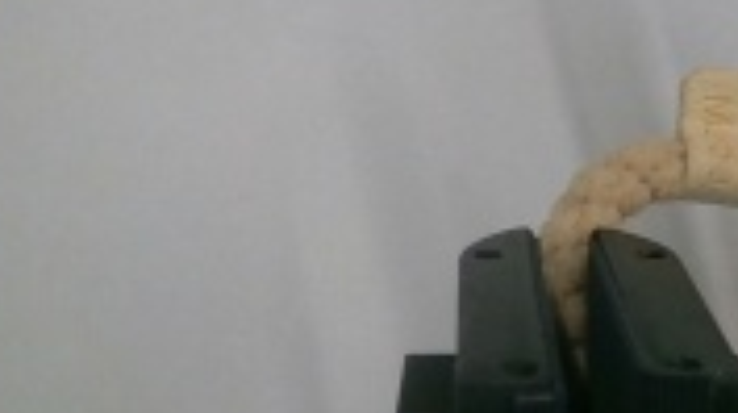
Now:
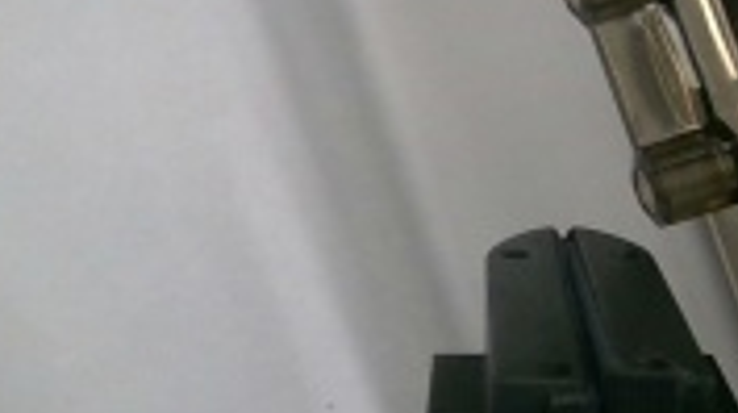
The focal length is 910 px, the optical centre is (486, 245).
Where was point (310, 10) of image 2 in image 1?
hidden
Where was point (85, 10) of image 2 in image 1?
hidden
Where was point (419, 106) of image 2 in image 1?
out of view
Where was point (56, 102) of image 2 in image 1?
out of view
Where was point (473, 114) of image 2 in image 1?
out of view
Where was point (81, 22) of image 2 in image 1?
hidden
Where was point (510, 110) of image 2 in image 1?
out of view
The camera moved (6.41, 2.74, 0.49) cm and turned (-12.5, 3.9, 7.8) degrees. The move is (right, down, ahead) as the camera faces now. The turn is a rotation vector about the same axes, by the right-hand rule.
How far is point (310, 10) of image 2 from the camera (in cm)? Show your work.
Match in image 1: hidden, so can't triangulate
Depth ≈ 18.0 cm
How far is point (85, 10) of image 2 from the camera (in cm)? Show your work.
Match in image 1: hidden, so can't triangulate
Depth ≈ 17.3 cm
